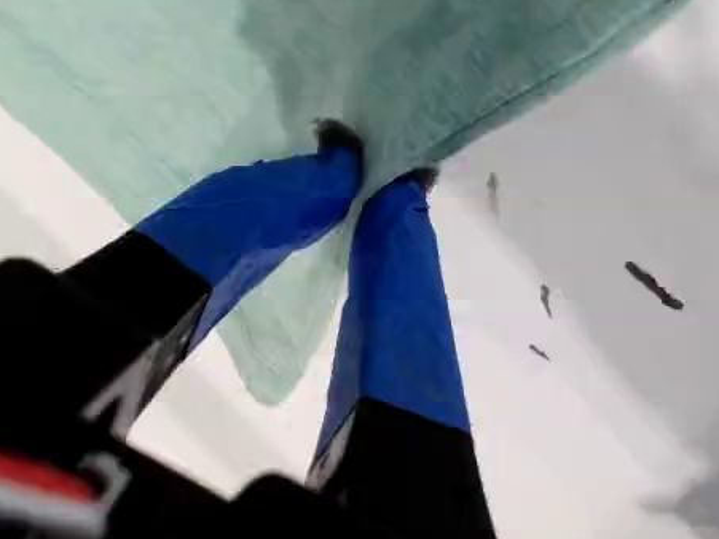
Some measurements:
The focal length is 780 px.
Operator: What is the true 3D distance from the surface at (605,220) to the surface at (464,284)? (in centimetres) Tell me briefly.
Robot: About 4.7 centimeters.
Operator: From the camera's point of view, is the surface at (605,220) or the surface at (464,284) farther away? Tell me briefly.
Robot: I'd go with the surface at (464,284).
Operator: is the surface at (646,125) closer than 10 centimeters to the camera
Robot: No.
Operator: Which is nearer to the camera, would you say: the surface at (512,230) or the surface at (541,442)? Tell me briefly.
Robot: Closer: the surface at (512,230)
Operator: Estimate, in the real 3D scene, the distance from the surface at (541,442) to the surface at (512,230). (in centimetres) Tell me briefly.
Robot: My estimate is 7.8 centimeters.
Operator: is the camera less than 40 centimeters away from the surface at (550,385)
Robot: Yes.
Operator: does the surface at (573,455) exceed 12 centimeters in distance from the camera
Robot: Yes.
